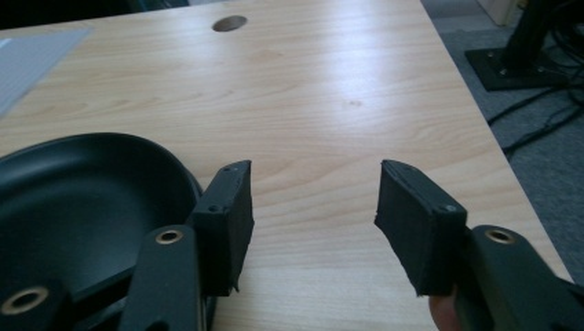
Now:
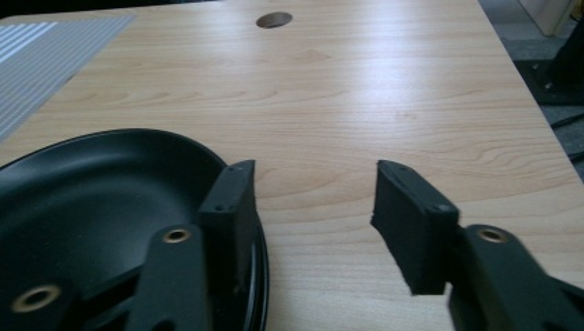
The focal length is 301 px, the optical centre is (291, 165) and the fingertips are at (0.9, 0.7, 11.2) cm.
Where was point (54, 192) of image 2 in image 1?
[10, 200]
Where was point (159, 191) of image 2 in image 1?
[118, 190]
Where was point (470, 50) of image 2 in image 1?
[410, 40]
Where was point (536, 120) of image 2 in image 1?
[465, 99]
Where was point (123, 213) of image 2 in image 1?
[82, 214]
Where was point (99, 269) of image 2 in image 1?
[63, 269]
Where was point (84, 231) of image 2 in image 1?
[44, 234]
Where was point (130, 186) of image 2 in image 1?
[87, 189]
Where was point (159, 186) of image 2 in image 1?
[118, 187]
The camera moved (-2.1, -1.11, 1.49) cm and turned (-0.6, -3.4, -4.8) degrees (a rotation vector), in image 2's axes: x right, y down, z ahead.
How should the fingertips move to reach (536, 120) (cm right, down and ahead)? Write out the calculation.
Same point in image 1: (465, 99)
Lens distortion: small
Corrected for the turn = (465, 99) rotated by (0.6, 3.4, 4.8) degrees = (495, 109)
Disparity in x = 495 - 536 = -41 px
Pixels from centre = 495 - 291 = 204 px
Depth = (focal length × move right - pixels from centre × move ahead) / disparity = (301 × (-2.1) - 204 × 1.49) / (-41) = (-632.1 - 303.96) / (-41) = -936.06 / (-41) = 22.8 cm
Right of the camera ≈ 18.8 cm
Down from the camera ≈ -3.4 cm
From the fingertips = (right, down, depth) - fingertips = (18.8, -3.4, 22.8) - (0.9, 0.7, 11.2) = (17.9, -4.1, 11.6) cm
Between the fingers? no
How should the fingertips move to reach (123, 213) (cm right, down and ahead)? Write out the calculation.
Same point in image 1: (82, 214)
Lens distortion: small
Corrected for the turn = (82, 214) rotated by (0.6, 3.4, 4.8) degrees = (105, 193)
Disparity in y = 193 - 213 = -20 px
Pixels from centre = 193 - 165 = 28 px
Depth = (focal length × move down - pixels from centre × move ahead) / disparity = (301 × (-1.11) - 28 × 1.49) / (-20) = (-334.11 - 41.72) / (-20) = -375.83 / (-20) = 18.8 cm
Right of the camera = (x - centre x) × depth / focal length = (123 - 291) × 18.8 / 301 = -10.5 cm
Down from the camera = (y - centre y) × depth / focal length = (213 - 165) × 18.8 / 301 = 3.0 cm
From the fingertips = (right, down, depth) - fingertips = (-10.5, 3.0, 18.8) - (0.9, 0.7, 11.2) = (-11.4, 2.3, 7.6) cm
Between the fingers? no
